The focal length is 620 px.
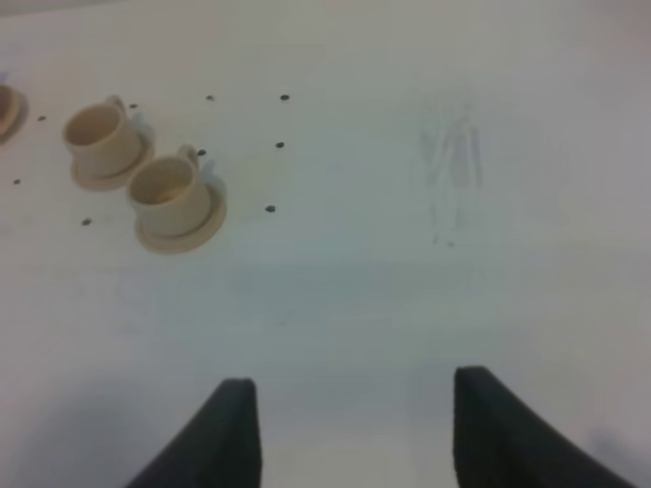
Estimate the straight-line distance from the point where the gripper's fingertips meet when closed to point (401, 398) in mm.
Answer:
271

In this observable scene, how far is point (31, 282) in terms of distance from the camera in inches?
19.28

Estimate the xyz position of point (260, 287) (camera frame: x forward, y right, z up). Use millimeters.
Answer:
(451, -49, -31)

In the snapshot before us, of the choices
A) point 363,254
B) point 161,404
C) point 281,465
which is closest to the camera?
point 281,465

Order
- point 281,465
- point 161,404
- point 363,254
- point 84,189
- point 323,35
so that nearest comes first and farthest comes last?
point 281,465 < point 161,404 < point 363,254 < point 84,189 < point 323,35

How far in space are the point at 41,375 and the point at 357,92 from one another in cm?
35.1

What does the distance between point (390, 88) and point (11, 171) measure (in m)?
0.357

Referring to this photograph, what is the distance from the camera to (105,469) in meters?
0.094

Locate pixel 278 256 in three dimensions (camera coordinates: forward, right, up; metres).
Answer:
(0.465, -0.037, -0.009)

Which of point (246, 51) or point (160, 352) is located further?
point (246, 51)

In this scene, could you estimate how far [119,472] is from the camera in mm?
99

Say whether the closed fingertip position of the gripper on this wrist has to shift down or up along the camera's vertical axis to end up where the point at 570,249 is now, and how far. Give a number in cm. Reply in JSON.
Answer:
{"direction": "up", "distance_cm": 2.7}

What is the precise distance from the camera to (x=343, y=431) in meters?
0.373

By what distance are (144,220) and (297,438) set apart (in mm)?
205

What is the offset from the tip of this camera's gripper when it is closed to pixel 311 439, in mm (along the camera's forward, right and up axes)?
(253, -12, -87)

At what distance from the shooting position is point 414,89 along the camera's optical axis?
0.558 m

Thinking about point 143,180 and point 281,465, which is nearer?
point 281,465

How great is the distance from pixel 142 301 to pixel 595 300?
31.4 cm

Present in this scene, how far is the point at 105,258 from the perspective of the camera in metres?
0.492

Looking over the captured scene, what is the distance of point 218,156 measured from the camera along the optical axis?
0.546 m

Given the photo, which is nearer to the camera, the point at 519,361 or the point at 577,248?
the point at 519,361

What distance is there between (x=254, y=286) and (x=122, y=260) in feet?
0.376

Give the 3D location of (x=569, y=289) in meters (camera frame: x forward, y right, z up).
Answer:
(0.409, 0.158, -0.029)

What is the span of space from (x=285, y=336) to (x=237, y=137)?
0.704 feet

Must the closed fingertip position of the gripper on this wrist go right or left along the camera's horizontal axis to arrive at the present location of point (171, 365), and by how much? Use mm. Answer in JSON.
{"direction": "left", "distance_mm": 108}

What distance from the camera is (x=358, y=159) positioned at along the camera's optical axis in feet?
1.694

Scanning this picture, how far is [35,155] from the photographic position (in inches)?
23.14
